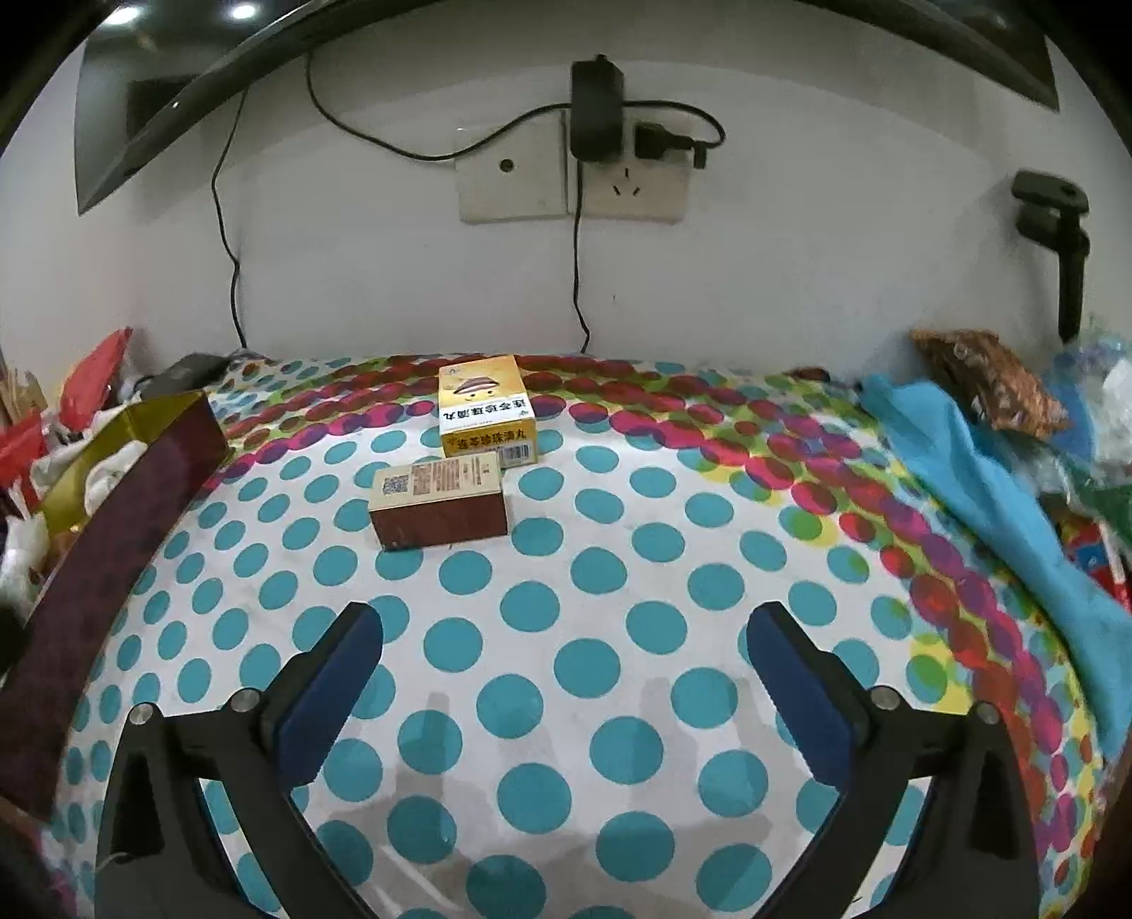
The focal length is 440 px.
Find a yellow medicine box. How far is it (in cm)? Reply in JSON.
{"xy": [485, 419], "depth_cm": 22.4}
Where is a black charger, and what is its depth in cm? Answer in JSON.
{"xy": [598, 114], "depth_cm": 19.0}
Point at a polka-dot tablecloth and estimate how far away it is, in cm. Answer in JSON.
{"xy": [581, 672], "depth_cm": 14.7}
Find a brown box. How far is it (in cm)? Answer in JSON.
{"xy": [441, 499], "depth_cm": 18.0}
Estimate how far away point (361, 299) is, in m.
0.347
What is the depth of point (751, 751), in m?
0.117
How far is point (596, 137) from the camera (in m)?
0.199
